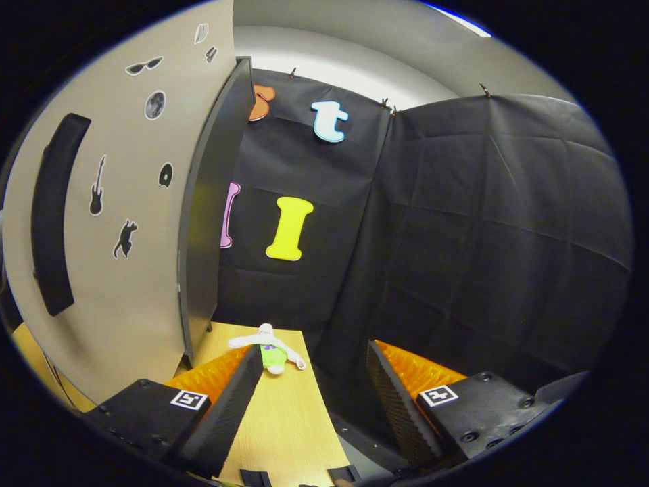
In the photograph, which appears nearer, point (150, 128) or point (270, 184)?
point (150, 128)

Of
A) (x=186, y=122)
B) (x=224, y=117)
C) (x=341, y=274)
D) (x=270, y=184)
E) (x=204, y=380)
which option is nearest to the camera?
(x=204, y=380)

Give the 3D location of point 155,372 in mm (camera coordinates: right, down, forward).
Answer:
(-278, 244, 211)

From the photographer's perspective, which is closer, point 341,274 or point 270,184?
point 270,184

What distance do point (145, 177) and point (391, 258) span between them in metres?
0.839

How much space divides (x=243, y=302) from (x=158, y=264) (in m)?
0.689

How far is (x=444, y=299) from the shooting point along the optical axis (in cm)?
61.0

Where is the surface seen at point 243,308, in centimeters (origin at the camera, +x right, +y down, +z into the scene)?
(-36.9, 33.4, 89.6)

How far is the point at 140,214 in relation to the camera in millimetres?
194

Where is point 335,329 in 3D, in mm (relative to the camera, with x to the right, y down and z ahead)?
(64, 508, 1055)

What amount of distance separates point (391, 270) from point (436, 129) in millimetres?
720

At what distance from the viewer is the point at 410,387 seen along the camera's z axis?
0.076 m

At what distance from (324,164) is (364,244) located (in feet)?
1.464

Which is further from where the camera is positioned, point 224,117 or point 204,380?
point 224,117

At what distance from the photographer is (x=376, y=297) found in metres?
0.888

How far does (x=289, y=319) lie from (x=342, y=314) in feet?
0.888

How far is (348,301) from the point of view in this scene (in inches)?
40.02

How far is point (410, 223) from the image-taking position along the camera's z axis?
79.2 cm

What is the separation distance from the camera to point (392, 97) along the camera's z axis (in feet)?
3.153

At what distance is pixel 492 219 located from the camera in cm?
51.2

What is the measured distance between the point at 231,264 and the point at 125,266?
0.684m

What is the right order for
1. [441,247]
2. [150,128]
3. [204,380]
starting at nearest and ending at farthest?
[204,380], [150,128], [441,247]

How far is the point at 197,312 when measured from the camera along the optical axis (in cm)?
44.0
